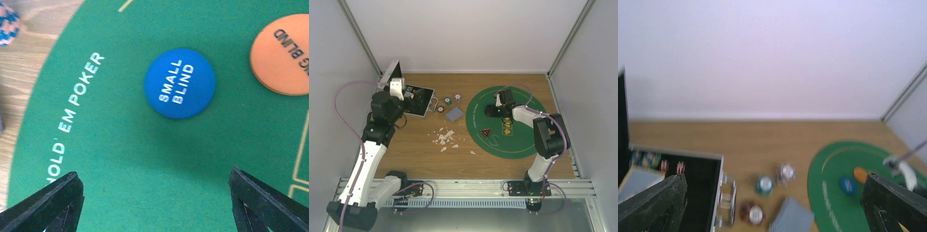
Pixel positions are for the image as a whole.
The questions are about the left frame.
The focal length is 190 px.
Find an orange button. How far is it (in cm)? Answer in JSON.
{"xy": [285, 53], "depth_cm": 11.3}
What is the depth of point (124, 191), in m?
0.137
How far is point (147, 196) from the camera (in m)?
0.132
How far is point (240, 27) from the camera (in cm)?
12.5
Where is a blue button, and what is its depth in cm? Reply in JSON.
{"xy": [179, 83], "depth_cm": 12.9}
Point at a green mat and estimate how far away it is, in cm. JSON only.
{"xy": [111, 159], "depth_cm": 14.3}
